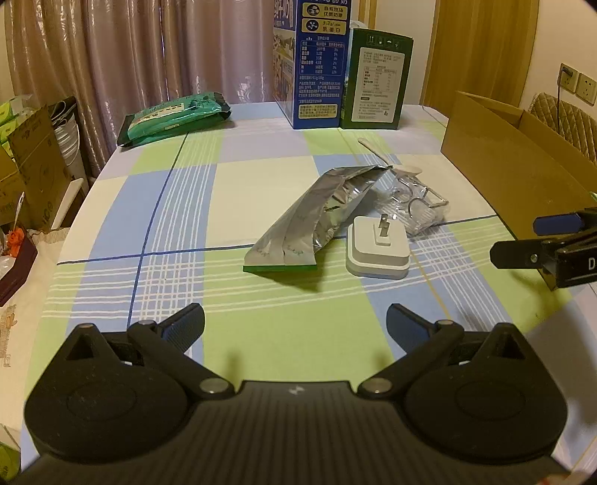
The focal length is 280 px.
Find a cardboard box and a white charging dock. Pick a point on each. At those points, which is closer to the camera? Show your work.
Cardboard box: pixel (309, 31), depth ≈ 35.7 cm
White charging dock: pixel (378, 251), depth ≈ 24.6 cm
Depths: 24.6 < 35.7
Answer: white charging dock
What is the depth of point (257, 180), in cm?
36.4
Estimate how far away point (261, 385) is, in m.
0.06
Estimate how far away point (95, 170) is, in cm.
124.4
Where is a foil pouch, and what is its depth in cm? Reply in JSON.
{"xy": [312, 221], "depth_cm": 22.9}
